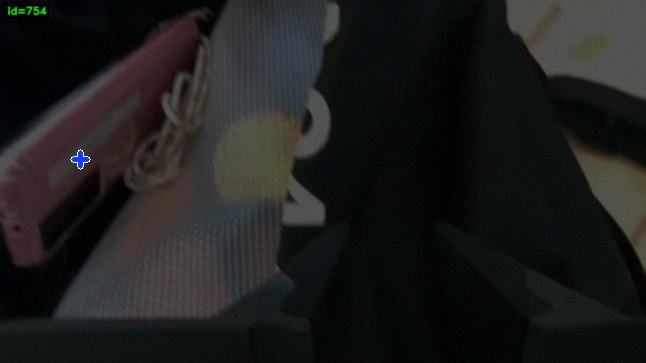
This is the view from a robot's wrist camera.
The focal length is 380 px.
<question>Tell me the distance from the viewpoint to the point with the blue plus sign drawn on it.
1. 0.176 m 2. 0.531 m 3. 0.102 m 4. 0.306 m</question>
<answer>1</answer>
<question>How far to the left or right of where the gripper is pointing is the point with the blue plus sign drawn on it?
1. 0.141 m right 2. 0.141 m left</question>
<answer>2</answer>
